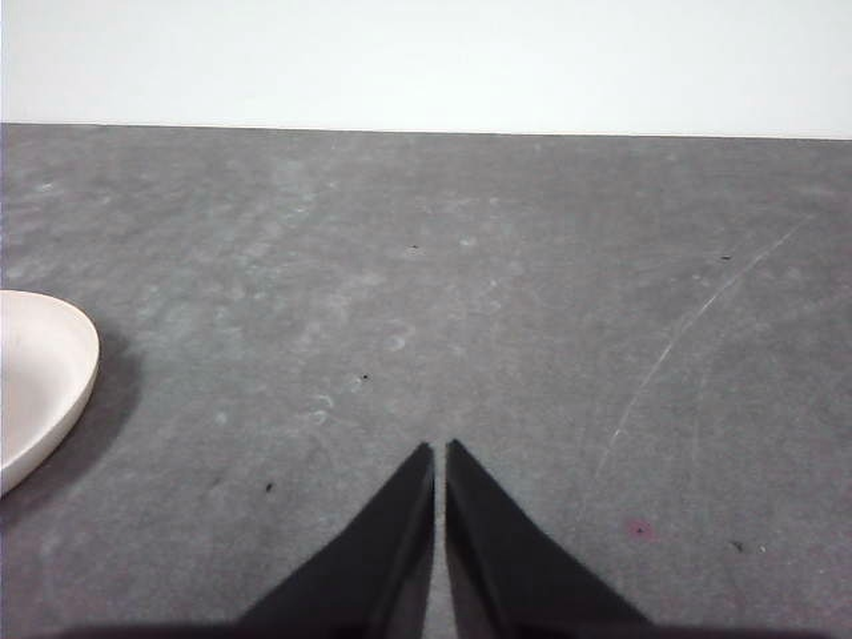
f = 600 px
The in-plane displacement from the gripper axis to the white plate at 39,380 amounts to 23.2 cm left and 8.9 cm down.
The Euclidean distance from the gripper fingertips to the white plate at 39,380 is 32.6 cm.
